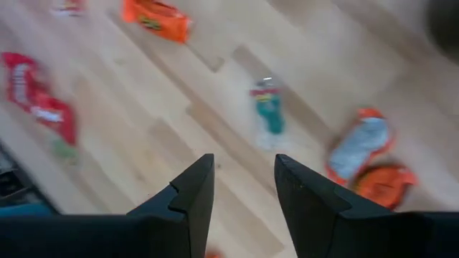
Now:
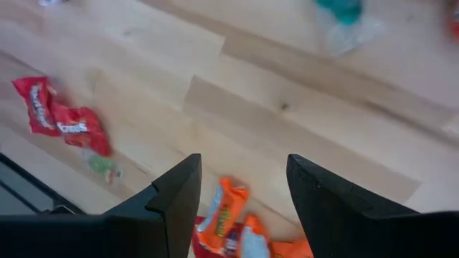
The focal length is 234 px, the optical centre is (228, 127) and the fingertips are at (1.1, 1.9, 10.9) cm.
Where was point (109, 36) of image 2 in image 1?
[101, 57]
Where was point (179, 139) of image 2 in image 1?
[138, 160]
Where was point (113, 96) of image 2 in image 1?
[91, 103]
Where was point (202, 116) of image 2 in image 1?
[159, 149]
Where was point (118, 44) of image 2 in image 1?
[107, 66]
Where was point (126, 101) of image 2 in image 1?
[101, 111]
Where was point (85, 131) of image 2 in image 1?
[60, 121]
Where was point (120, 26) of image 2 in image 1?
[112, 53]
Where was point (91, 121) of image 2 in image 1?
[66, 114]
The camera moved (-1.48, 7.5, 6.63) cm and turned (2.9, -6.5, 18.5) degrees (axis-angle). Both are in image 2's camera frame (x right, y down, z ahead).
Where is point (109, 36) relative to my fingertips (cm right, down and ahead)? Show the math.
Match in image 1: (101, 57)
Lens distortion: small
Corrected for the turn = (101, 57) rotated by (-2.9, 6.5, -18.5) degrees = (122, 110)
Shift in y = 110 - 36 = 74 px
Pixels from centre = 110 - 127 = -17 px
Depth = (focal length × move down - pixels from centre × move ahead) / shift = (234 × 7.5 - (-17) × 6.63) / 74 = (1755 - (-112.71)) / 74 = 1867.71 / 74 = 25.2 cm
Right of the camera = (x - centre x) × depth / focal length = (109 - 228) × 25.2 / 234 = -12.8 cm
Down from the camera = (y - centre y) × depth / focal length = (36 - 127) × 25.2 / 234 = -9.8 cm
From the fingertips = (right, down, depth) - fingertips = (-12.8, -9.8, 25.2) - (1.1, 1.9, 10.9) = (-13.9, -11.7, 14.3) cm
Between the fingers? no
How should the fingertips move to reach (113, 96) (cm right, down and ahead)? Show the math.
Match in image 1: (91, 103)
Lens distortion: small
Corrected for the turn = (91, 103) rotated by (-2.9, 6.5, -18.5) degrees = (125, 154)
Shift in y = 154 - 96 = 58 px
Pixels from centre = 154 - 127 = 27 px
Depth = (focal length × move down - pixels from centre × move ahead) / shift = (234 × 7.5 - 27 × 6.63) / 58 = (1755 - 179.01) / 58 = 1575.99 / 58 = 27.2 cm
Right of the camera = (x - centre x) × depth / focal length = (113 - 228) × 27.2 / 234 = -13.4 cm
Down from the camera = (y - centre y) × depth / focal length = (96 - 127) × 27.2 / 234 = -3.6 cm
From the fingertips = (right, down, depth) - fingertips = (-13.4, -3.6, 27.2) - (1.1, 1.9, 10.9) = (-14.5, -5.5, 16.3) cm
Between the fingers? no
